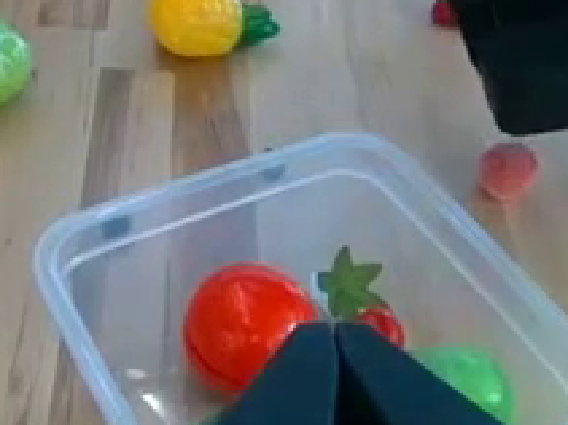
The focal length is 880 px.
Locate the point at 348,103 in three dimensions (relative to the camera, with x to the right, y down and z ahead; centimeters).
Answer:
(3.9, -6.6, 52.7)

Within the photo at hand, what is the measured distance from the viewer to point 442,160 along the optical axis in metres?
0.503

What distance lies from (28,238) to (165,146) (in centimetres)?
9.6

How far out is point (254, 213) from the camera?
1.446 feet

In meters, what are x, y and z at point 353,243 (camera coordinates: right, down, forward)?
(0.035, 0.015, 0.439)

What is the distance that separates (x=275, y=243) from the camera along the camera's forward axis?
43.1 cm

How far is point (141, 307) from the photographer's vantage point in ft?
1.302

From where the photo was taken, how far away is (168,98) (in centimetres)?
50.8

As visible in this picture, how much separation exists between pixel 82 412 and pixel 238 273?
86 millimetres

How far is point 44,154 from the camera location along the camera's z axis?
18.12 inches

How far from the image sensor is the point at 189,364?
379mm

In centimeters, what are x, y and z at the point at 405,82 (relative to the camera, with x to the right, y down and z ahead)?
(7.6, -8.3, 55.1)

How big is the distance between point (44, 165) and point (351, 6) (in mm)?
261

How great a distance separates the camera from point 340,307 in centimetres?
39.1

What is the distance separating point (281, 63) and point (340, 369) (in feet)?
1.545

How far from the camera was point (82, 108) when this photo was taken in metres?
0.491
